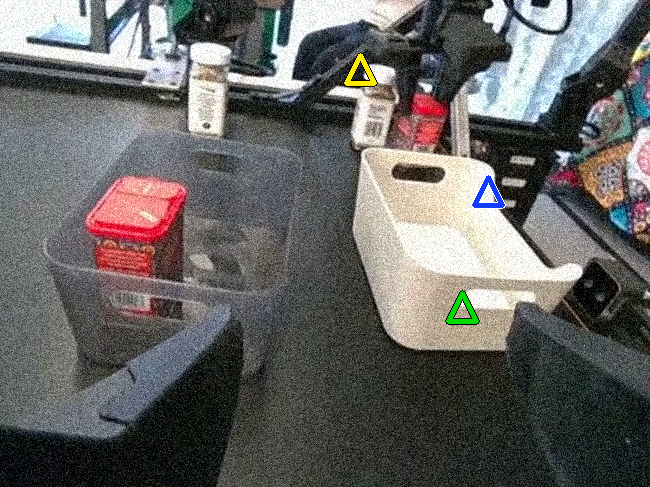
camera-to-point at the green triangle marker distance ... 33.5 cm
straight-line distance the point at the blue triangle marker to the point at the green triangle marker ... 18.8 cm
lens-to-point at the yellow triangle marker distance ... 71.5 cm
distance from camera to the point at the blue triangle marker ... 48.1 cm
